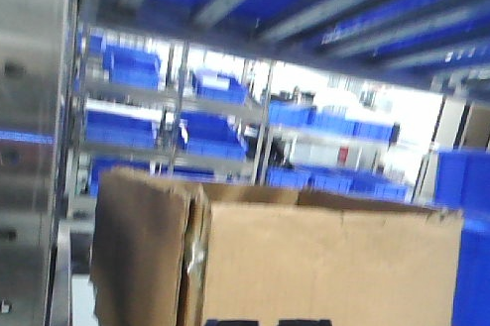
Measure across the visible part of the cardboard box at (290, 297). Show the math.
Actual size ≈ 42.7 cm
Endpoints: (92, 275), (451, 315)
Size in the image = √((451 - 92)² + (315 - 275)²) = 361 px
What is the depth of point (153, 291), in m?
0.425
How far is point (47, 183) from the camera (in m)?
0.323
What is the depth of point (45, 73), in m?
0.281
